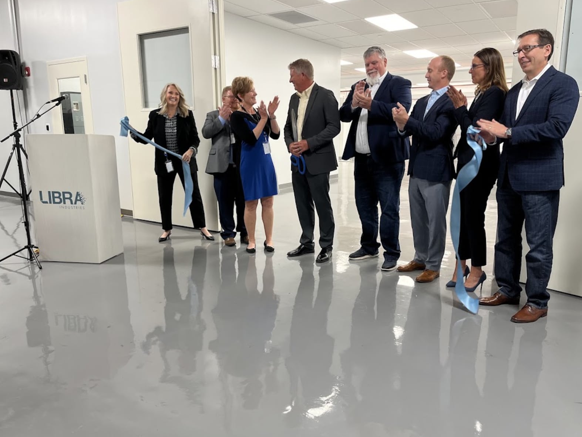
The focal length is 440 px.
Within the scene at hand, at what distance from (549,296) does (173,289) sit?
98.8 inches

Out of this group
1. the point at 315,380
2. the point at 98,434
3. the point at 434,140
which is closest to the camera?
the point at 98,434

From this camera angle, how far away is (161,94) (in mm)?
4427

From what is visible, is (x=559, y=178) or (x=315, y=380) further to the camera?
(x=559, y=178)

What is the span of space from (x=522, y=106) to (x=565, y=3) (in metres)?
0.98

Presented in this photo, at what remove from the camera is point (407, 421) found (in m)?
1.76

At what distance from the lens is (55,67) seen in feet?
20.0

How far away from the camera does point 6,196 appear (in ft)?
24.1

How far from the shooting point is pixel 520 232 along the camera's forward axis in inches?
110

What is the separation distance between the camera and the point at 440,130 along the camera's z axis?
2.97m

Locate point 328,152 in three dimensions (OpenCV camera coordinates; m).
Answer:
(0.31, -0.55, 3.67)

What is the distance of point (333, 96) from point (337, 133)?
329 millimetres

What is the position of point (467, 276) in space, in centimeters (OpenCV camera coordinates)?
(131, 43, 324)

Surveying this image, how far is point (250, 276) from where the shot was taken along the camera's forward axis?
11.4 ft

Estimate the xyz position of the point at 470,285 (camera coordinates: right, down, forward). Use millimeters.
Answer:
(1275, 475, 3102)

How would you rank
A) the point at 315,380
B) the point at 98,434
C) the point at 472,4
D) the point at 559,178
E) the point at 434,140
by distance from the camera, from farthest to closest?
the point at 472,4 > the point at 434,140 > the point at 559,178 > the point at 315,380 > the point at 98,434

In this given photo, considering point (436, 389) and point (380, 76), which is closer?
point (436, 389)

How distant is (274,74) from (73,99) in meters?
3.59

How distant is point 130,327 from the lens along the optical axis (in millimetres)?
2605

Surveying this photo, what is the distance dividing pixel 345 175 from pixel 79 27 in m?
6.55

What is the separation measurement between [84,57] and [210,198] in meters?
2.70

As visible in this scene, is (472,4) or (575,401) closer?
(575,401)

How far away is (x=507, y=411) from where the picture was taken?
5.98ft
